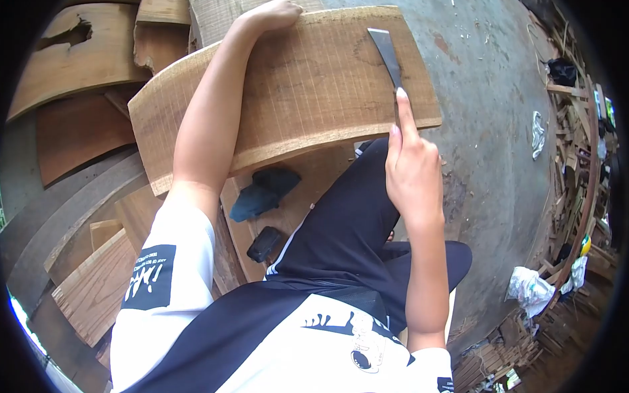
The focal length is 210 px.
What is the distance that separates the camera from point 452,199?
91.0 centimetres

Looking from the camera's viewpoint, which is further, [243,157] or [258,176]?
[258,176]

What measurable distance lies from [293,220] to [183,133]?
0.370 meters

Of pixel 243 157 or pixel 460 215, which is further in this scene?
pixel 460 215

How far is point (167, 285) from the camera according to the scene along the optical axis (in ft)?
0.420

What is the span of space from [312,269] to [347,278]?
7.5cm

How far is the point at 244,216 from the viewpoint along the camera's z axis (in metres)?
0.455

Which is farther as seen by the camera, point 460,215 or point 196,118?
point 460,215

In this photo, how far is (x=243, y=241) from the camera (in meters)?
0.619

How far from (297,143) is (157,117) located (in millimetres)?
243

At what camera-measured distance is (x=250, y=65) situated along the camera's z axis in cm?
24.6

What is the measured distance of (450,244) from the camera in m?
0.477

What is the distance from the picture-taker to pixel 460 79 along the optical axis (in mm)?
708

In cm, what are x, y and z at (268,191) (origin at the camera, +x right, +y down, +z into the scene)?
(-10.0, -1.1, 43.8)

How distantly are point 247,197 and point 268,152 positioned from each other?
17.5cm

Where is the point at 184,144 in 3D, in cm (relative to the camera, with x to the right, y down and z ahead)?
(-15.7, -6.4, 20.7)

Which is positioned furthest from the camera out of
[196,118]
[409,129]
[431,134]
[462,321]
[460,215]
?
[462,321]

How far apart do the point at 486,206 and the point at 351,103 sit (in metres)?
1.209

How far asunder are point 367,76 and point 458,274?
587 mm

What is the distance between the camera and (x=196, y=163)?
0.706ft

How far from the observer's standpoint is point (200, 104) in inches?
7.74

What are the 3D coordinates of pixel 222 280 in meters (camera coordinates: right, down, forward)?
(-0.305, 0.276, 0.590)

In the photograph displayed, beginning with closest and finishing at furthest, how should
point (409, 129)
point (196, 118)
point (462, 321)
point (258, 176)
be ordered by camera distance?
point (196, 118) < point (409, 129) < point (258, 176) < point (462, 321)
